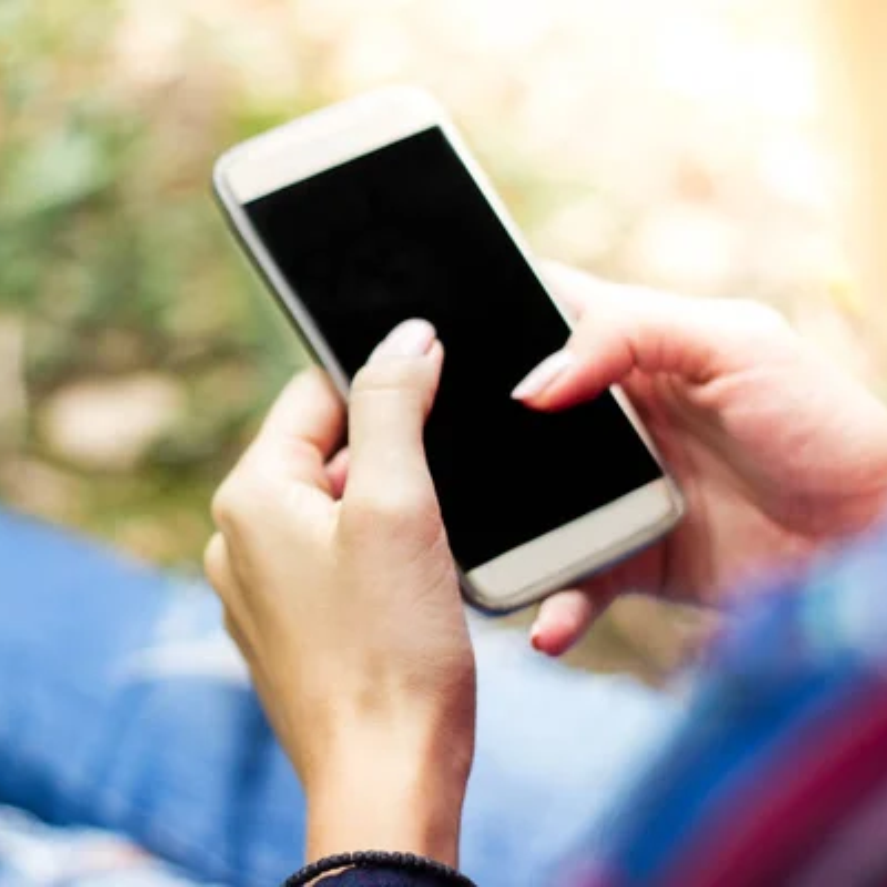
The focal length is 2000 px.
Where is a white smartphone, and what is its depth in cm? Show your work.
Position in the image: (491, 311)
Endpoints: (300, 120), (606, 564)
Apparent span = sqrt((606 - 300)^2 + (564 - 120)^2) = 539 px
True span ≈ 14.0 cm
Distance from the camera = focal length * true span / apparent span = 2000 * 14.0 / 539 = 51.9 cm
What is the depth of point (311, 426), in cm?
51.5
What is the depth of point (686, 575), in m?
0.55
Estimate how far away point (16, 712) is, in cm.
63.3
